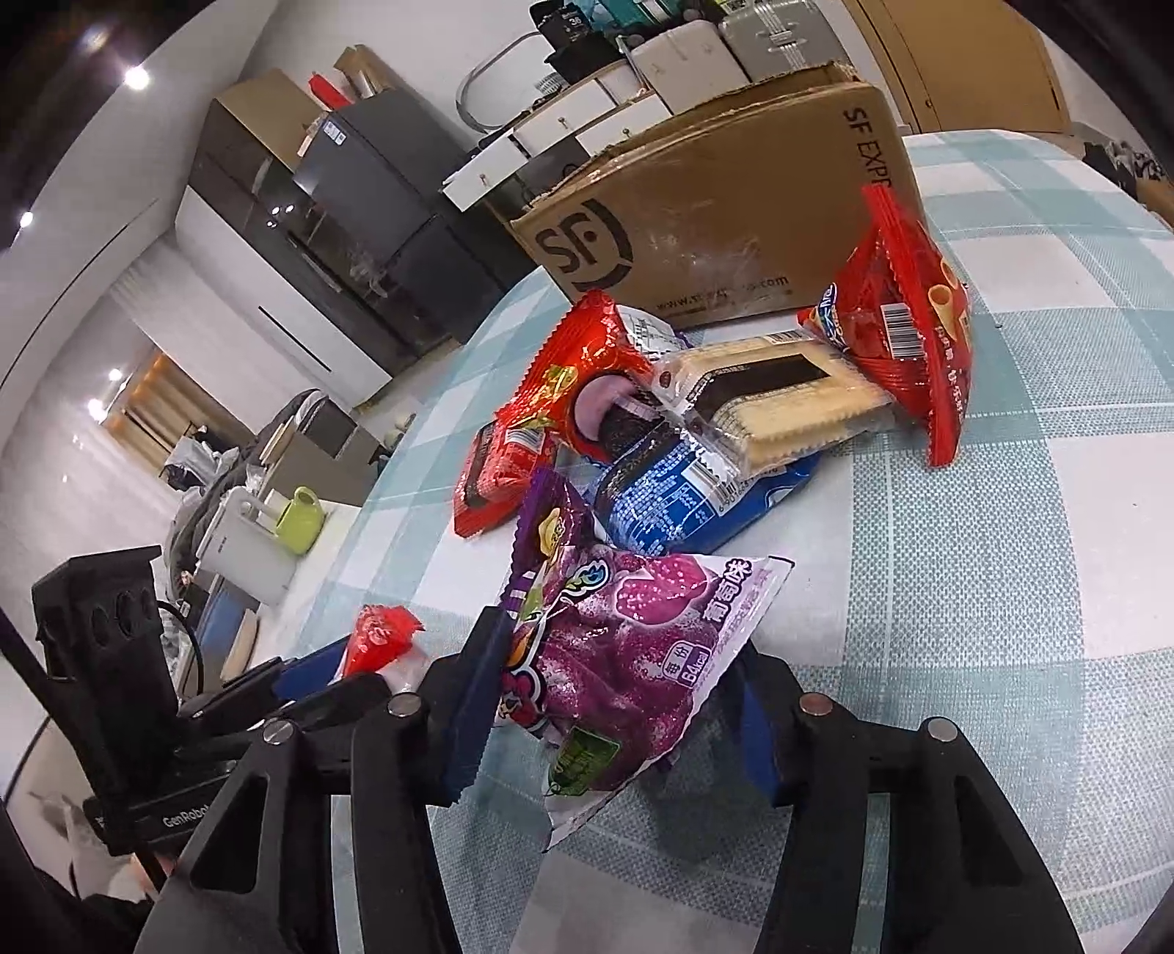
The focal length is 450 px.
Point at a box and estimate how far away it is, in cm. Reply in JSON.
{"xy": [731, 210], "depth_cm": 15.8}
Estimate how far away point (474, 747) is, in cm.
8.0
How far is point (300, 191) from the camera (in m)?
1.549
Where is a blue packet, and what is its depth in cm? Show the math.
Pixel: (670, 494)
Edges: (660, 424), (740, 531)
Span in pixels = √((740 - 660)² + (531 - 424)²) = 134 px
Real span ≈ 4.6 cm
Distance = focal length · real span / span in pixels = 450 · 4.6 / 134 = 15.4 cm
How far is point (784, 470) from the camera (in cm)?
13.7
